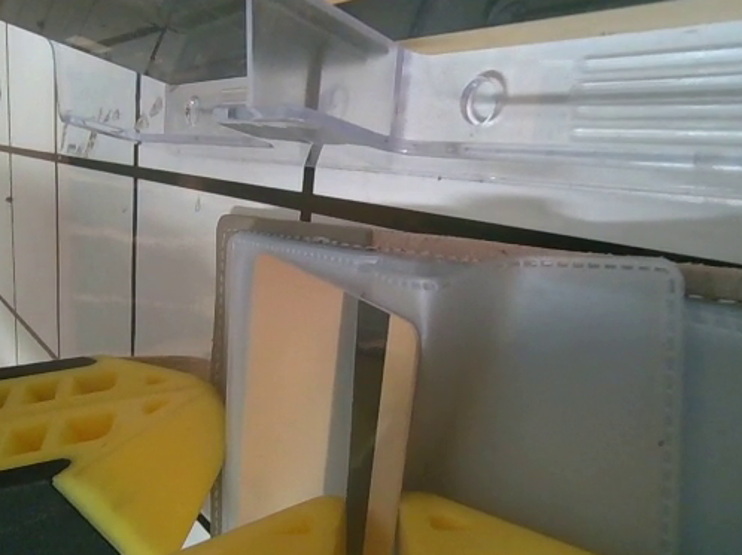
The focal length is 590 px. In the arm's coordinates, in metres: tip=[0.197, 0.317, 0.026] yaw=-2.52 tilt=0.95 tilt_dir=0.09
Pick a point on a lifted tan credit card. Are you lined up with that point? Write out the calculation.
Lifted tan credit card: pixel (285, 390)
Going straight down, the gripper lands at: (371, 523)
Gap right in the picture ≈ -0.025 m
Gap up in the picture ≈ 0.018 m
Picture right, in the arm's axes = (cos(yaw), sin(yaw)) = (cos(-2.52), sin(-2.52)) = (-0.813, -0.582)
Picture up, in the arm's axes = (-sin(yaw), cos(yaw)) = (0.582, -0.813)
Move = gap right × picture right + gap up × picture up = -0.025 × (-0.813, -0.582) + 0.018 × (0.582, -0.813) = (0.031, 0.000) m
Target = tip + move = (0.197, 0.317) + (0.031, 0.000) = (0.228, 0.317) m
Length of the move = √(0.031² + 0.000²) = 0.031 m
Lined up (within 0.02 m)? 0.031 ≥ 0.02, so no
